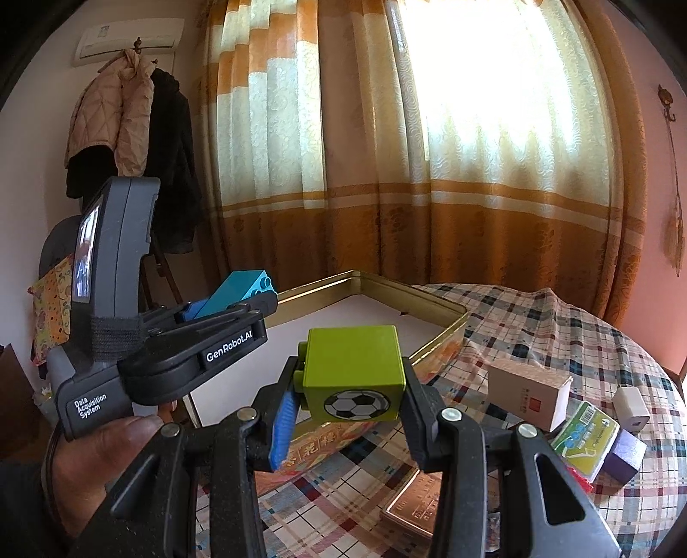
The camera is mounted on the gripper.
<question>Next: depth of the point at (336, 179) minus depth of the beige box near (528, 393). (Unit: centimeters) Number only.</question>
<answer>56.5</answer>
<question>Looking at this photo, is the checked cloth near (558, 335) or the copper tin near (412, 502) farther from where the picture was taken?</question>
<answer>checked cloth</answer>
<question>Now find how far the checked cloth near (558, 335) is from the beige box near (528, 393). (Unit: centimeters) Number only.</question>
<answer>19.5</answer>
